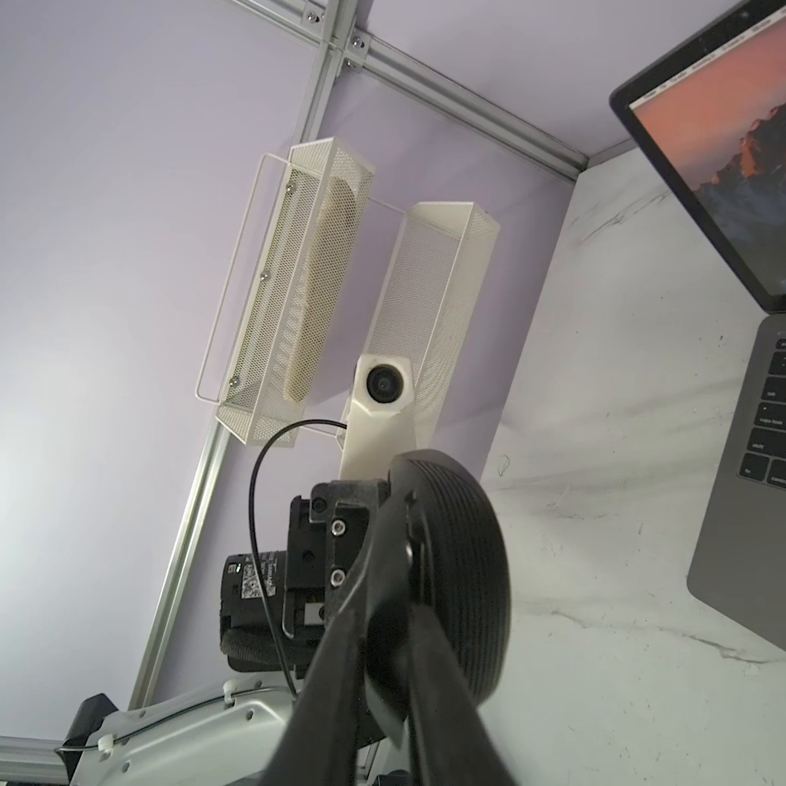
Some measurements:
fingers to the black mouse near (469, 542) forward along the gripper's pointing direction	1.7 centimetres.
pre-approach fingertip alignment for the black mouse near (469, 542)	Right by 2.1 centimetres, up by 0.7 centimetres.
